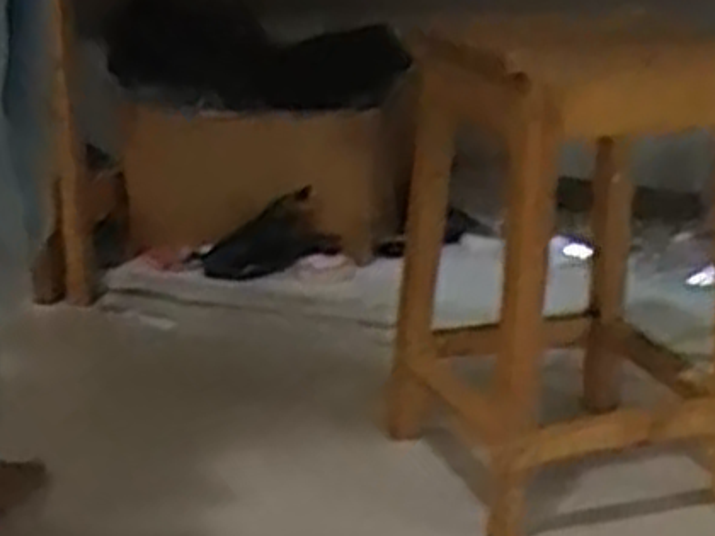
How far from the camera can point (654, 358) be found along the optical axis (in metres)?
1.488

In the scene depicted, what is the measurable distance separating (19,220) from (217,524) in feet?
1.640

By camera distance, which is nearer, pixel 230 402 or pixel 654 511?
pixel 654 511

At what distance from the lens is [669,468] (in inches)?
57.38

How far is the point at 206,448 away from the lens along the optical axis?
1.518 meters

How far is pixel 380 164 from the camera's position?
1.989 m

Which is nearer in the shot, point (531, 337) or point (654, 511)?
point (531, 337)

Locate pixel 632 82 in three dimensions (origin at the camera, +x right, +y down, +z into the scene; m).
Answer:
(0.267, -0.182, 1.258)

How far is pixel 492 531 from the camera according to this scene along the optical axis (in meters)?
1.302

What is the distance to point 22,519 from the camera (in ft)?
4.267

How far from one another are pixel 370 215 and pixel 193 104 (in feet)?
1.201

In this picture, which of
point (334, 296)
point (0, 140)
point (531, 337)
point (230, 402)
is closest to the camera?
point (0, 140)

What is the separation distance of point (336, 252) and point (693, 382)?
2.508 ft

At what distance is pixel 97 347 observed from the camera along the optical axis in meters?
1.785

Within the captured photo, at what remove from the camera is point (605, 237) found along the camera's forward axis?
1542 mm

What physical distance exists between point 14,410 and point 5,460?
0.112 meters

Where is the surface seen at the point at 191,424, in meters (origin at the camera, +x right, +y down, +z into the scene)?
(-0.216, 0.205, 1.578)

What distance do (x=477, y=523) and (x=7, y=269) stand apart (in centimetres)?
59.9

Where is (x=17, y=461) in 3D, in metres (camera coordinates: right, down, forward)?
(-0.397, 0.228, 1.389)

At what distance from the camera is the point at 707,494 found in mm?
1426

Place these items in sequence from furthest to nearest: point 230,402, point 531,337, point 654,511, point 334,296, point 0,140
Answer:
point 334,296
point 230,402
point 654,511
point 531,337
point 0,140

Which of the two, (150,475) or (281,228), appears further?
(281,228)

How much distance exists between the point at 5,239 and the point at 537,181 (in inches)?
19.99
